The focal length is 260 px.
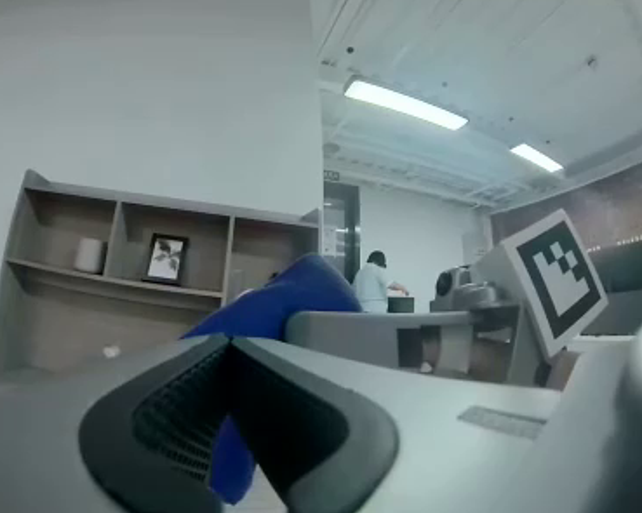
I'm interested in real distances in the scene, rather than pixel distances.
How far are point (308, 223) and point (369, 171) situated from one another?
3.577 metres

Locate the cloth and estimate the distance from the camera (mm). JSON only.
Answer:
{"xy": [282, 296], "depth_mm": 168}

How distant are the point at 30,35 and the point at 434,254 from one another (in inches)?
218.50

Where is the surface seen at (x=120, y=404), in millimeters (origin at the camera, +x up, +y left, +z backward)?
(-42, 48, -52)

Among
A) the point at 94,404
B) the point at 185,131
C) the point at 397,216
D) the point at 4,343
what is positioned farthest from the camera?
the point at 397,216

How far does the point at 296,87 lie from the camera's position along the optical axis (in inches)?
39.02

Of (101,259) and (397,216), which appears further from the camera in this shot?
(397,216)

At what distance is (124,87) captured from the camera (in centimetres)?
66.2

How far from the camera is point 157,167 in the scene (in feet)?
2.334

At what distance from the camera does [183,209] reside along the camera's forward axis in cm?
60.2

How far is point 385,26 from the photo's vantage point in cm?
163.5

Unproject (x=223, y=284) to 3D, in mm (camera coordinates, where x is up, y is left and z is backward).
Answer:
(-76, 240, -635)

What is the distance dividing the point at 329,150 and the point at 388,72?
1.458 m

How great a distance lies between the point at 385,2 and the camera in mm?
1417

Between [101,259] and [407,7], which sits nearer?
[101,259]

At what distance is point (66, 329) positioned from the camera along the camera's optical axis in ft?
1.760

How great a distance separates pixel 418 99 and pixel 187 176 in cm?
194.6

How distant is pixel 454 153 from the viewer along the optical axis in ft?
12.019
